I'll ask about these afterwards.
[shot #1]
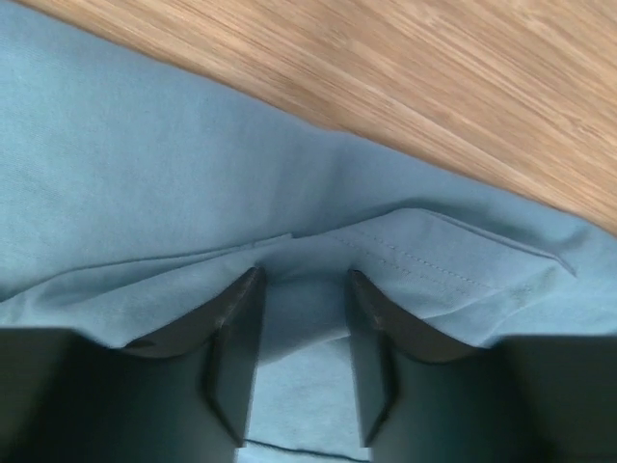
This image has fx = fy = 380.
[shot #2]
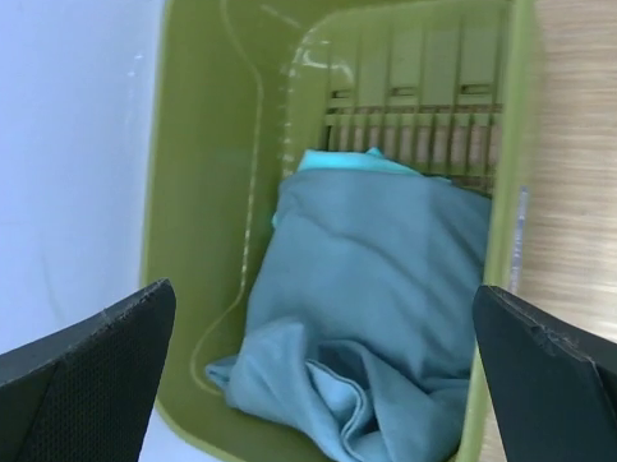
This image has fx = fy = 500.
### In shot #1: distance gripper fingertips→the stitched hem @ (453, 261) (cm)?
6.4 cm from the fingertips.

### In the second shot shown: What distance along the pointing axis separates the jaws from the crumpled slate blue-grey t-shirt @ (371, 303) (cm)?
Roughly 11.7 cm.

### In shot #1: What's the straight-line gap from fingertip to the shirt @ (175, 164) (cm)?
I'd put it at 6.6 cm.

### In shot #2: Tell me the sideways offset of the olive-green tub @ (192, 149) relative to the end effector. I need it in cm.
My estimate is 11.3 cm to the left.

